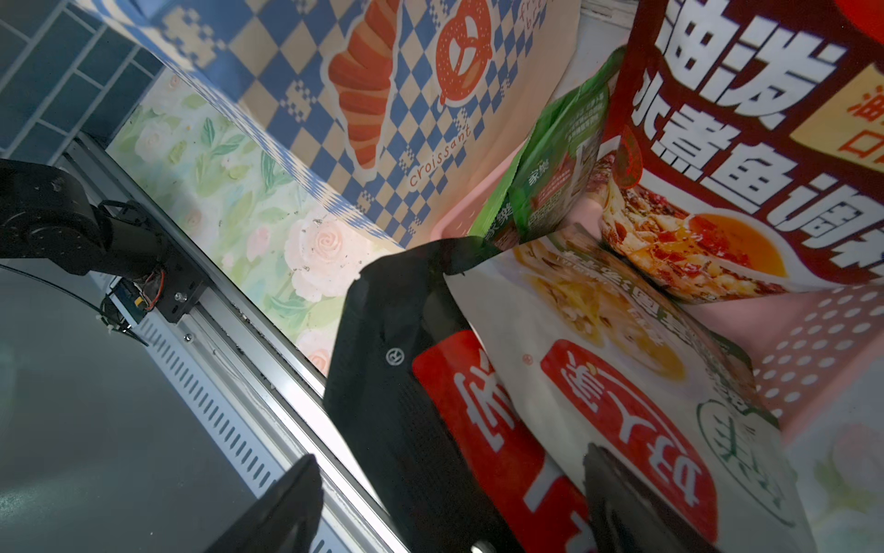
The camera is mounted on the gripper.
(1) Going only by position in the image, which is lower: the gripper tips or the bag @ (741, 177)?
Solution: the gripper tips
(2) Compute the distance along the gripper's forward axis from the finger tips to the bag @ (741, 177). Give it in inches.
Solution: about 4.4 in
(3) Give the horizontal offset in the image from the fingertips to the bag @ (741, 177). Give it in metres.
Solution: 0.158 m to the right
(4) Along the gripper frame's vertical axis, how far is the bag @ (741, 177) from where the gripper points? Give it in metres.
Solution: 0.063 m up
